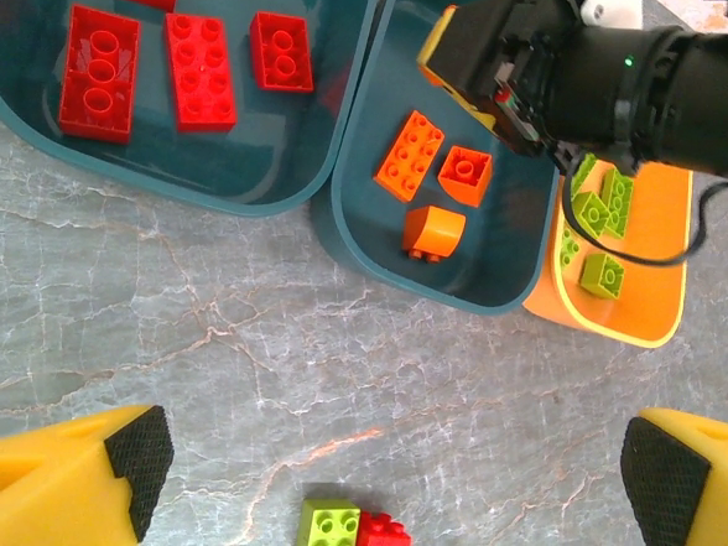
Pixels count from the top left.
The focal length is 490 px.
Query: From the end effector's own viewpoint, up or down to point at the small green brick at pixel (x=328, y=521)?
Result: Down.
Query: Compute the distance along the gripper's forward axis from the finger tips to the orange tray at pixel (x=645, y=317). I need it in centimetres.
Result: 29.7 cm.
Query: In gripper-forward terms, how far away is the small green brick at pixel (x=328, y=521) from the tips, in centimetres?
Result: 12.0 cm.
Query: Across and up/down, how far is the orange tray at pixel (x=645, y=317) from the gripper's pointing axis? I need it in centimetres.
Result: 22.3 cm to the right; 17.1 cm down.
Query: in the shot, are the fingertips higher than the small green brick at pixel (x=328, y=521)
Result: Yes.
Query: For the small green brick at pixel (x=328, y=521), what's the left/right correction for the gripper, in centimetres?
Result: 4.0 cm to the left.
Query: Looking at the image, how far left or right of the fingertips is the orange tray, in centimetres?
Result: 22.3 cm to the right.
